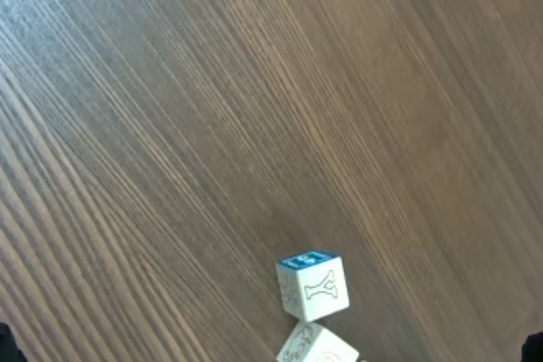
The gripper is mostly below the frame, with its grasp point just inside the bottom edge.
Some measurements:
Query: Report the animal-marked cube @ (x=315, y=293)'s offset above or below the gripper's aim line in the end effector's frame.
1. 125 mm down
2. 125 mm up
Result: 1. 125 mm down
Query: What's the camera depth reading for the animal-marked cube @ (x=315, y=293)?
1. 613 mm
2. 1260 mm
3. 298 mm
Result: 3. 298 mm
